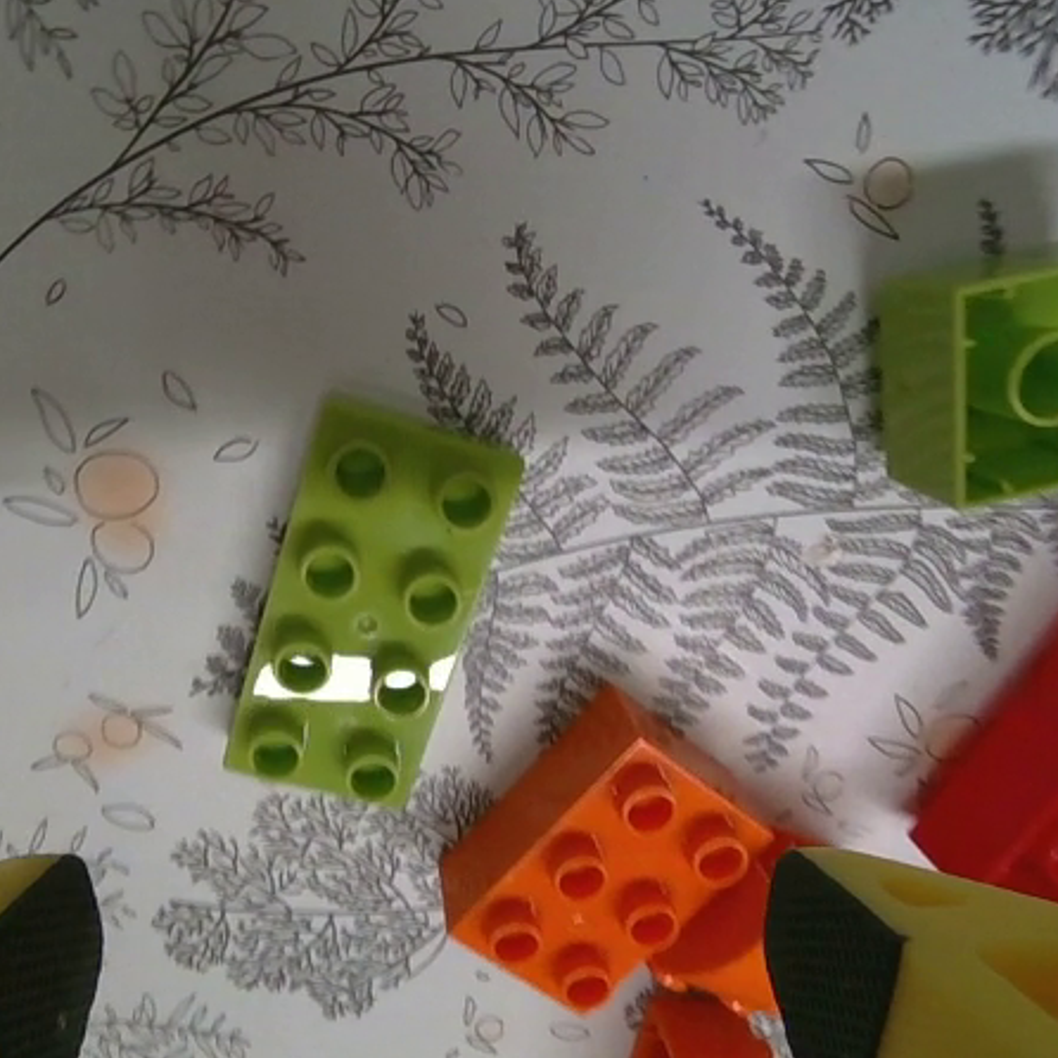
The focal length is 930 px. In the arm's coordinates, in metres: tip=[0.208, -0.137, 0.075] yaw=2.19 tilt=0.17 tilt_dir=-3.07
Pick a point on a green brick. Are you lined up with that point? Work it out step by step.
Green brick: pixel (402, 506)
Where the gripper would land: (397, 671)
Offset right in the picture ≈ 0.001 m
Offset up in the picture ≈ 0.026 m
Picture right, in the arm's axes = (cos(yaw), sin(yaw)) = (cos(2.19), sin(2.19)) = (-0.580, 0.814)
Picture up, in the arm's axes = (-sin(yaw), cos(yaw)) = (-0.814, -0.580)
Move = offset right × picture right + offset up × picture up = 0.001 × (-0.580, 0.814) + 0.026 × (-0.814, -0.580) = (-0.022, -0.014) m
Goal = tip + move = (0.208, -0.137) + (-0.022, -0.014) = (0.186, -0.151) m
Distance to move = √((-0.022)² + (-0.014)²) = 0.026 m
Lined up (within 0.02 m)? 0.026 ≥ 0.02, so no
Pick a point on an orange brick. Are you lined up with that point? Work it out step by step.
Orange brick: pixel (582, 876)
Where the gripper would land: (397, 671)
Offset right in the picture ≈ 0.029 m
Offset up in the picture ≈ -0.035 m
Picture right, in the arm's axes = (cos(yaw), sin(yaw)) = (cos(2.19), sin(2.19)) = (-0.580, 0.814)
Picture up, in the arm's axes = (-sin(yaw), cos(yaw)) = (-0.814, -0.580)
Move = offset right × picture right + offset up × picture up = 0.029 × (-0.580, 0.814) + (-0.035) × (-0.814, -0.580) = (0.012, 0.044) m
Goal = tip + move = (0.208, -0.137) + (0.012, 0.044) = (0.220, -0.093) m
Distance to move = √(0.012² + 0.044²) = 0.046 m
Lined up (within 0.02 m)? 0.046 ≥ 0.02, so no
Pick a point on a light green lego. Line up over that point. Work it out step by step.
Light green lego: pixel (1018, 364)
Where the gripper would land: (397, 671)
Offset right in the picture ≈ 0.086 m
Offset up in the picture ≈ 0.046 m
Picture right, in the arm's axes = (cos(yaw), sin(yaw)) = (cos(2.19), sin(2.19)) = (-0.580, 0.814)
Picture up, in the arm's axes = (-sin(yaw), cos(yaw)) = (-0.814, -0.580)
Move = offset right × picture right + offset up × picture up = 0.086 × (-0.580, 0.814) + 0.046 × (-0.814, -0.580) = (-0.087, 0.043) m
Goal = tip + move = (0.208, -0.137) + (-0.087, 0.043) = (0.121, -0.094) m
Distance to move = √((-0.087)² + 0.043²) = 0.097 m
Lined up before moving (within 0.02 m)? 0.097 ≥ 0.02, so no
